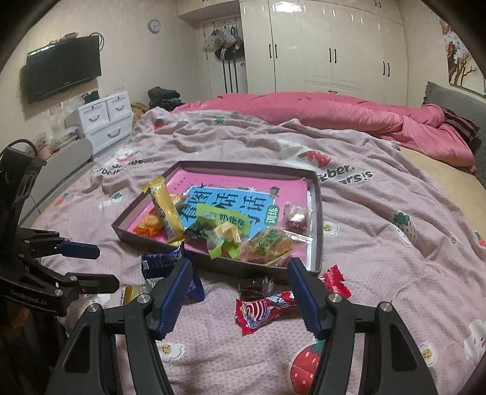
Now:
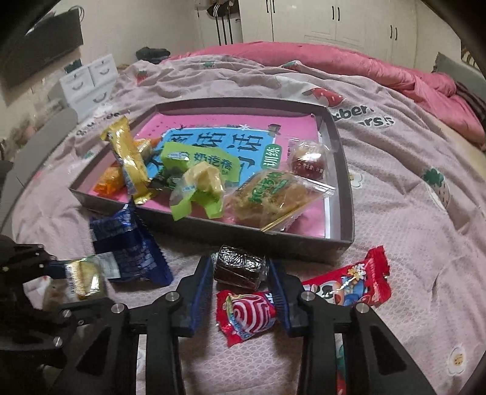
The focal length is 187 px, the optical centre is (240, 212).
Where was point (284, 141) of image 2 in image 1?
[281, 202]
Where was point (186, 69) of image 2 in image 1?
[200, 123]
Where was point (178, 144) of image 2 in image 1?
[205, 204]
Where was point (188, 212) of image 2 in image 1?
[219, 254]
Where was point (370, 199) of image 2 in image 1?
[342, 243]
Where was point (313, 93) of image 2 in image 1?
[306, 156]
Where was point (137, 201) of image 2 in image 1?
[175, 243]
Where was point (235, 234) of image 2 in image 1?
[247, 267]
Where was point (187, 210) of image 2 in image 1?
[219, 253]
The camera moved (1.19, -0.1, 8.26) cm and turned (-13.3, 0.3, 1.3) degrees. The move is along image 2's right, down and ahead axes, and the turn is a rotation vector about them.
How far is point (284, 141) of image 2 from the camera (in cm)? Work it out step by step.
In image 1: (281, 202)
Lens distortion: too large to triangulate
Depth ≈ 21.5 cm
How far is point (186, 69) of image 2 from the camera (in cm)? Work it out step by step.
In image 1: (200, 123)
Lens distortion: too large to triangulate
Depth ≈ 45.3 cm
